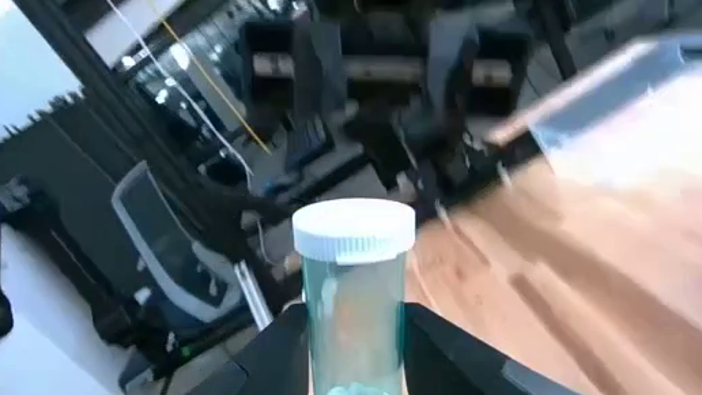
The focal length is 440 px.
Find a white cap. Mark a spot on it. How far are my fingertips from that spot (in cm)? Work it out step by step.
Where the fingertips would meet: pixel (360, 319), depth ≈ 10.9 cm
White cap: pixel (351, 232), depth ≈ 8.8 cm
Forward = object depth − fingertip depth = 8.8 − 10.9 = -2.1 cm
Right of the fingertips ≈ -0.4 cm
Down from the fingertips ≈ -2.1 cm
Total distance = √(forward² + right² + down²) = √((-2.1)² + (-0.4)² + (-2.1)²) = 3.0 cm
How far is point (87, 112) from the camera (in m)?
3.05
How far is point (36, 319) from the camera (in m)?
2.76
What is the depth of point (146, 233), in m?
1.60
